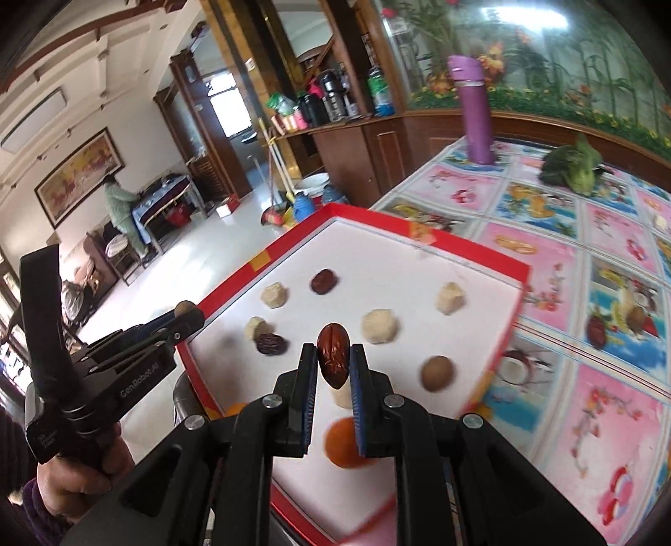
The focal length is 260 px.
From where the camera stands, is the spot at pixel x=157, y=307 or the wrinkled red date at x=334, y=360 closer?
The wrinkled red date at x=334, y=360.
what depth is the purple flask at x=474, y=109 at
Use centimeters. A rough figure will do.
Approx. 34 centimeters.
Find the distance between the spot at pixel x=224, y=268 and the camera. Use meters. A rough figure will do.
Approx. 2.02 meters.
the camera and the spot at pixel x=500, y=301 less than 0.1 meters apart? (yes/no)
No.
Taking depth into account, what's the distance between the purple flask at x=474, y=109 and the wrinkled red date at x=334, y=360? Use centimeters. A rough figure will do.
Approx. 50 centimeters.
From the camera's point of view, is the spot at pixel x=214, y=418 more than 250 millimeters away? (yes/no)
No.
